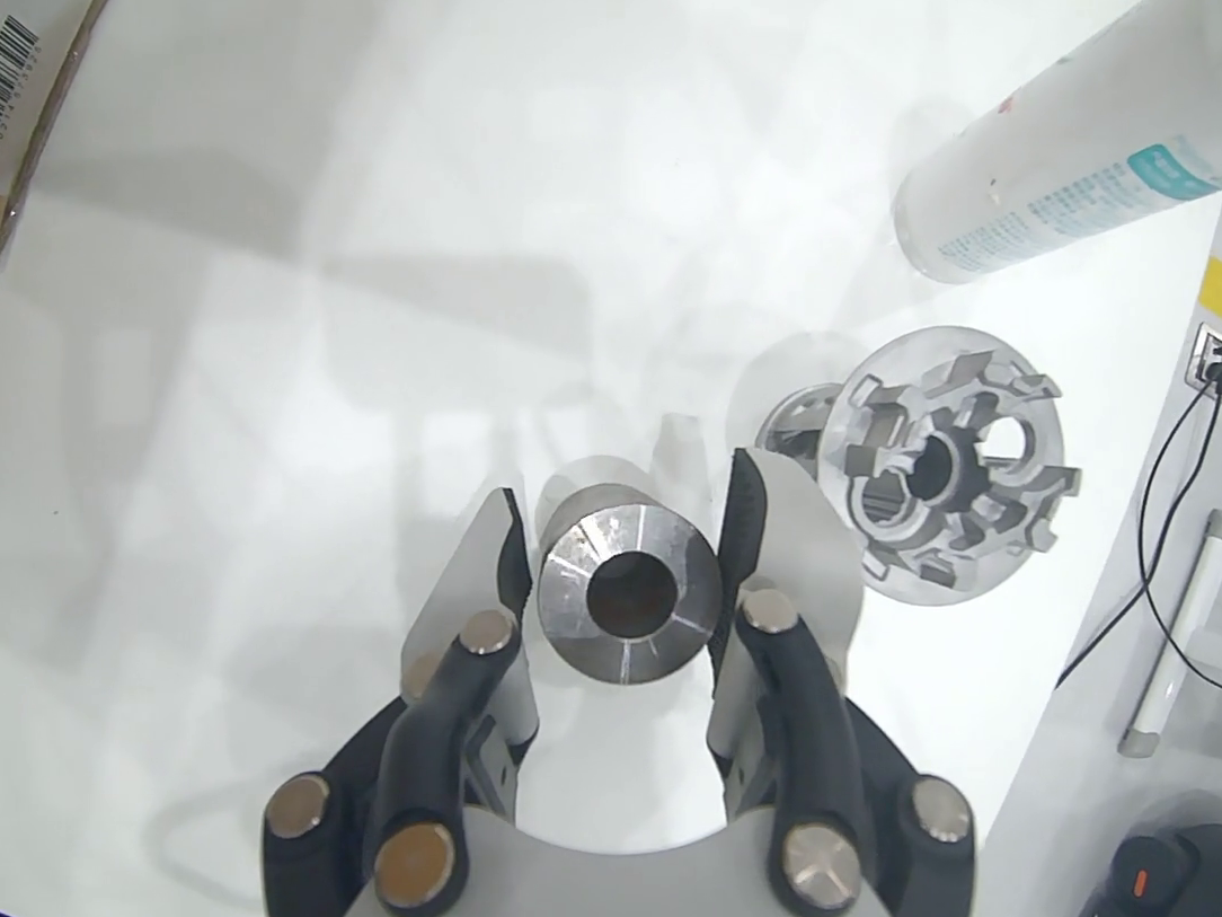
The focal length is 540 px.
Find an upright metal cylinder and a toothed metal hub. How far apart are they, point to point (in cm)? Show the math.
Upright metal cylinder: at (627, 594), depth ≈ 10.0 cm
Toothed metal hub: at (941, 485), depth ≈ 11.3 cm
Offset across the image ≈ 6.9 cm
Depth offset = 11.3 − 10.0 = 1.3 cm
Total distance = √(offset across the image² + depth offset²) = √(6.9² + 1.3²) = 7.0 cm
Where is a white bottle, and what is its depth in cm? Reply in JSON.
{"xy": [1113, 165], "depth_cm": 9.5}
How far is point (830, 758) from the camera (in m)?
0.065
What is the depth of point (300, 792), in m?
0.070
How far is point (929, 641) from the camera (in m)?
0.174
